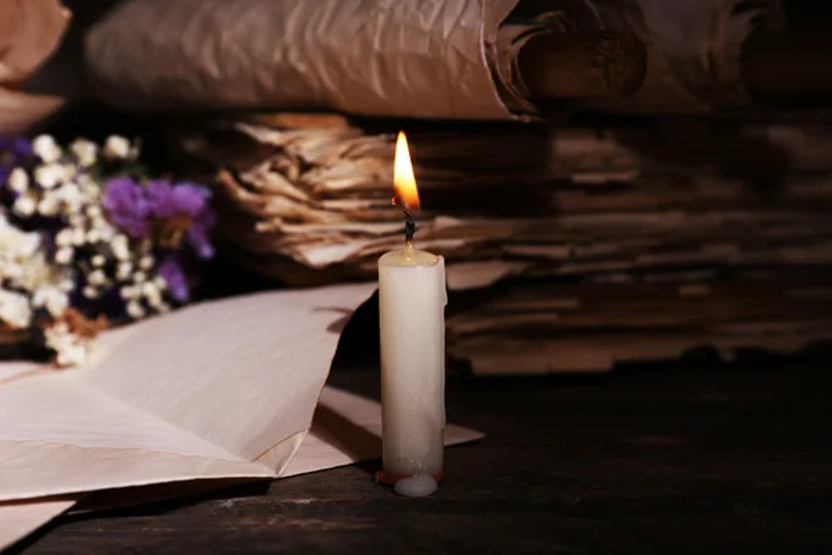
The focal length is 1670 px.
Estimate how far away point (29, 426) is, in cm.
58.3
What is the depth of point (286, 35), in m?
0.689
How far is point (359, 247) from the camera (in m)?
0.656
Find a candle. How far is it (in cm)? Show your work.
Position in the image: (412, 347)
Edges: (401, 133), (415, 489)
Size in pixels = sqrt((415 - 401)^2 + (489 - 133)^2) = 356 px
Actual size ≈ 11.5 cm
Distance from the camera = focal length * actual size / size in pixels = 1670 * 11.5 / 356 = 53.9 cm
